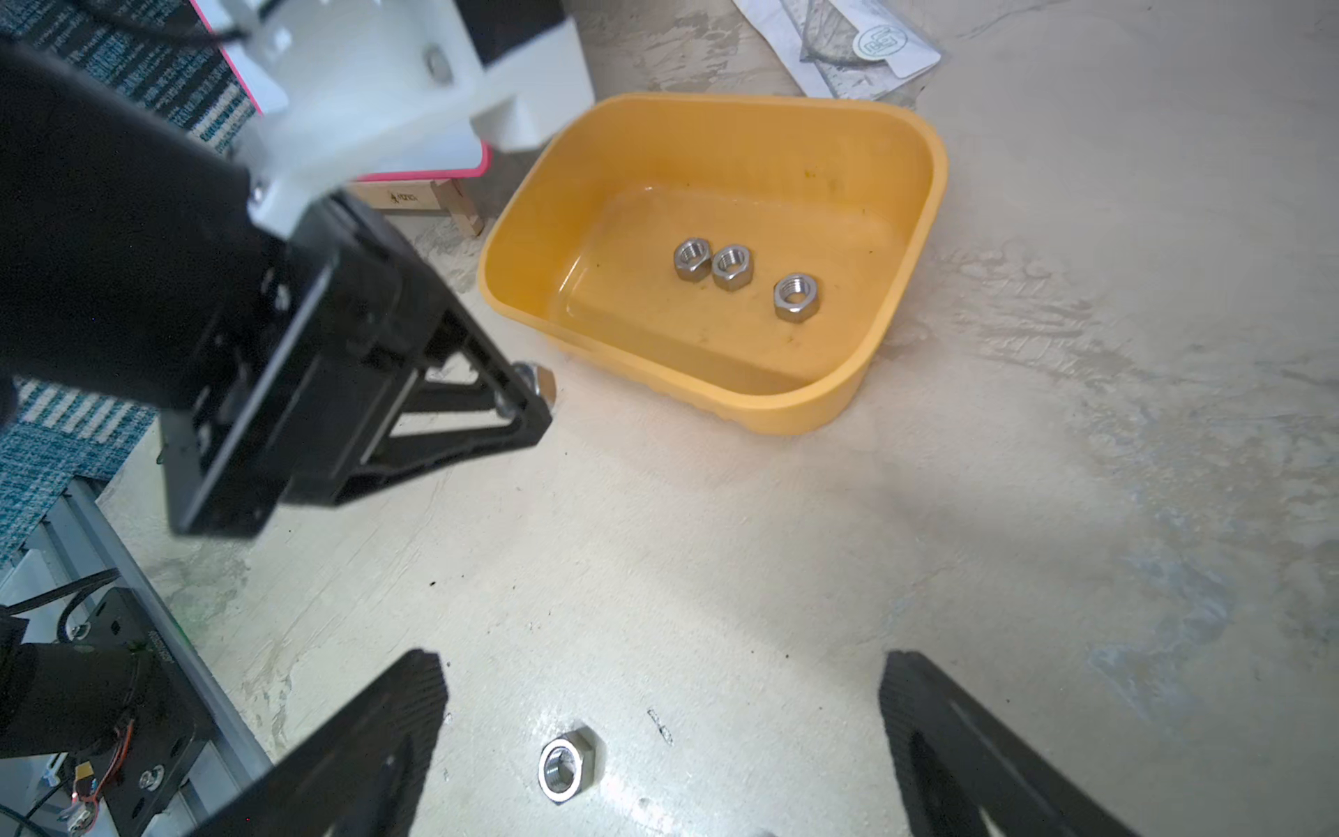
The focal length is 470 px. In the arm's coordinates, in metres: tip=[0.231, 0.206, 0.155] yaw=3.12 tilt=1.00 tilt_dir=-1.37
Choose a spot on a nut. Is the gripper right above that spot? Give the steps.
Nut: pixel (732, 266)
Spot straight below the gripper: (768, 687)
Offset right in the picture ≈ 0.001 m
Offset up in the picture ≈ 0.226 m
Picture right, in the arm's axes = (cos(yaw), sin(yaw)) = (cos(3.12), sin(3.12)) = (-1.000, 0.022)
Picture up, in the arm's axes = (-sin(yaw), cos(yaw)) = (-0.022, -1.000)
Move = offset right × picture right + offset up × picture up = 0.001 × (-1.000, 0.022) + 0.226 × (-0.022, -1.000) = (-0.006, -0.226) m
Target = tip + move = (0.231, 0.206) + (-0.006, -0.226) = (0.225, -0.020) m
Distance to move = √((-0.006)² + (-0.226)²) = 0.226 m
Lined up (within 0.02 m)? 0.226 ≥ 0.02, so no
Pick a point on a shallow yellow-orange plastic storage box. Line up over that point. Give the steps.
Shallow yellow-orange plastic storage box: pixel (811, 181)
Spot straight below the gripper: (768, 687)
Offset right in the picture ≈ 0.057 m
Offset up in the picture ≈ 0.253 m
Picture right, in the arm's axes = (cos(yaw), sin(yaw)) = (cos(3.12), sin(3.12)) = (-1.000, 0.022)
Picture up, in the arm's axes = (-sin(yaw), cos(yaw)) = (-0.022, -1.000)
Move = offset right × picture right + offset up × picture up = 0.057 × (-1.000, 0.022) + 0.253 × (-0.022, -1.000) = (-0.063, -0.252) m
Target = tip + move = (0.231, 0.206) + (-0.063, -0.252) = (0.168, -0.046) m
Distance to move = √((-0.063)² + (-0.252)²) = 0.260 m
Lined up before moving (within 0.02 m)? 0.260 ≥ 0.02, so no
